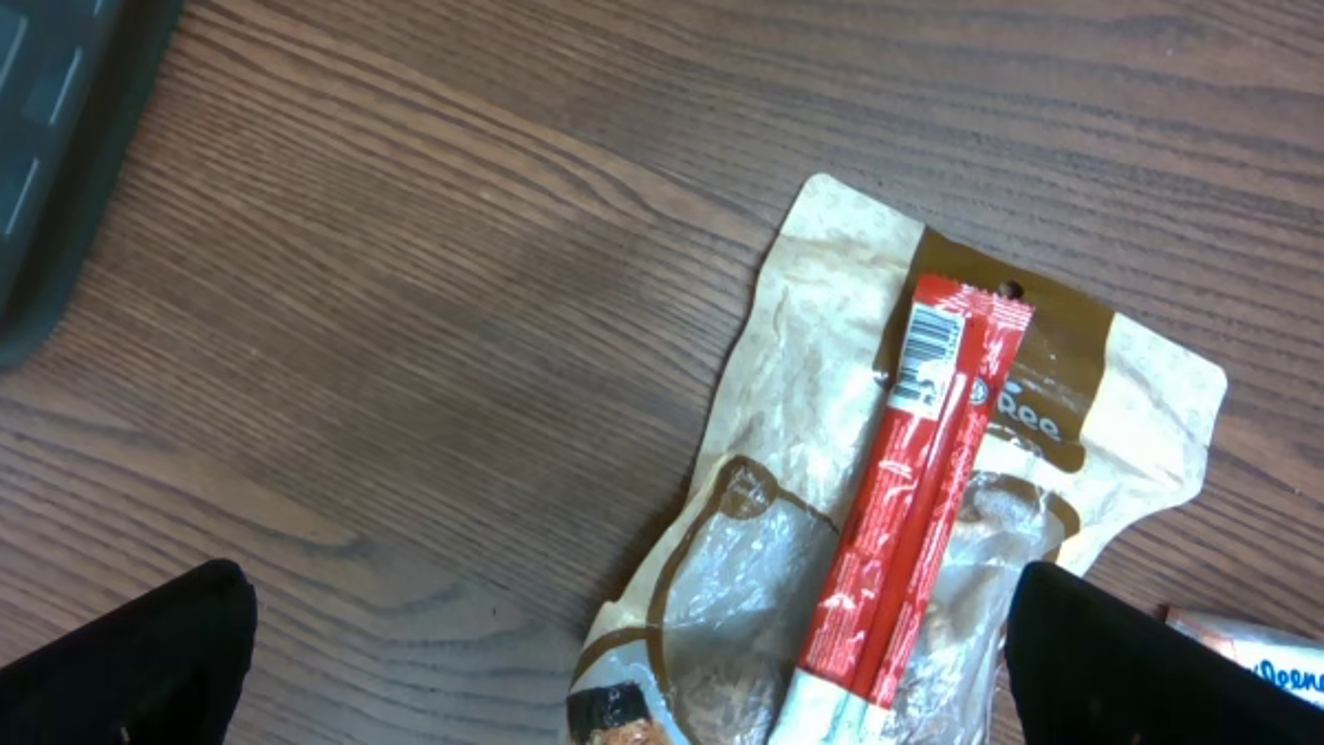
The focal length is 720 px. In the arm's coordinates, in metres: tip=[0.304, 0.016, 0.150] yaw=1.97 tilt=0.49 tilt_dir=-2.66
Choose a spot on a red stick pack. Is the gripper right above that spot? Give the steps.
Red stick pack: at (968, 325)
Going straight down, the gripper lands at: (638, 461)
Gap right in the picture ~ 0.099 m
Gap up in the picture ~ 0.046 m
Picture right, in the arm's axes = (cos(yaw), sin(yaw)) = (cos(1.97), sin(1.97)) = (-0.389, 0.921)
Picture up, in the arm's axes = (-sin(yaw), cos(yaw)) = (-0.921, -0.389)
Move = gap right * picture right + gap up * picture up = 0.099 * (-0.389, 0.921) + 0.046 * (-0.921, -0.389) = (-0.081, 0.073) m
Target = tip + move = (0.304, 0.016) + (-0.081, 0.073) = (0.223, 0.089) m
Distance to move = sqrt((-0.081)**2 + 0.073**2) = 0.109 m
Lined up (within 0.02 m)? 0.109 >= 0.02, so no
